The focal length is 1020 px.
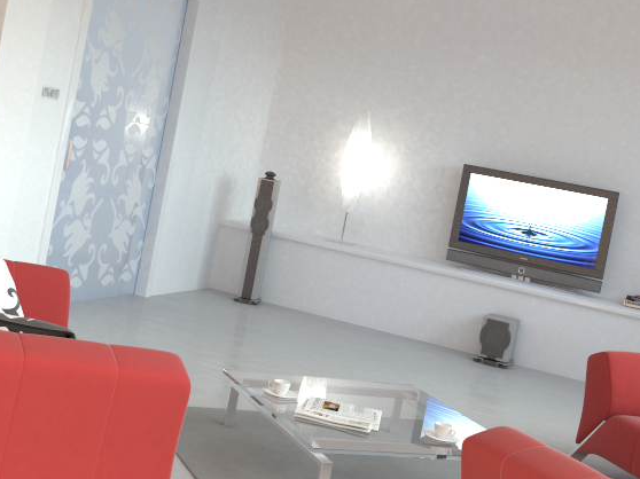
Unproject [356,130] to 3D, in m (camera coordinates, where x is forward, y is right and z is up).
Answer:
(9.21, 0.33, 1.00)

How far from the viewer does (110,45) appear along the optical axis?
737cm

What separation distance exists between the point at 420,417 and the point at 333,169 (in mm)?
5047

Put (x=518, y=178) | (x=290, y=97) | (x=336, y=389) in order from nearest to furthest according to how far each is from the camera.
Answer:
(x=336, y=389), (x=518, y=178), (x=290, y=97)

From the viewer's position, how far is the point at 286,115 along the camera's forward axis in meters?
9.87

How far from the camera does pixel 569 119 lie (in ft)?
29.2

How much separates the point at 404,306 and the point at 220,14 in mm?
2971

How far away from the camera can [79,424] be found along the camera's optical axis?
10.9ft

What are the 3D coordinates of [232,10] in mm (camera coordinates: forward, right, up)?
(8783, -766, 1996)

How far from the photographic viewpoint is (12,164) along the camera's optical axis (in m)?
6.19

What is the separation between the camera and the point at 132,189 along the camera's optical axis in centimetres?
807

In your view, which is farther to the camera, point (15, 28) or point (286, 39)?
point (286, 39)

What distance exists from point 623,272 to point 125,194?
426cm

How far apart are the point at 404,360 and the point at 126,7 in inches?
133

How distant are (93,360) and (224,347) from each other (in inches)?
148

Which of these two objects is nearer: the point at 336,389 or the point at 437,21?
the point at 336,389

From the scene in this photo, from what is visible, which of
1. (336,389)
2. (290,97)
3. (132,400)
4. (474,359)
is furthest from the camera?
(290,97)

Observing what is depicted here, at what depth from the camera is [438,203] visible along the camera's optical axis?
934cm

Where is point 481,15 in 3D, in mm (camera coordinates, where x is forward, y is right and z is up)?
(9167, 1473, 2047)

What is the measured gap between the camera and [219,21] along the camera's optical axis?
861cm

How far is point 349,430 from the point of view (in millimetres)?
4454

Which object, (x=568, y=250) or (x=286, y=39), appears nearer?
(x=568, y=250)

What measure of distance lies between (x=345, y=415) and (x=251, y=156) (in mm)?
5496
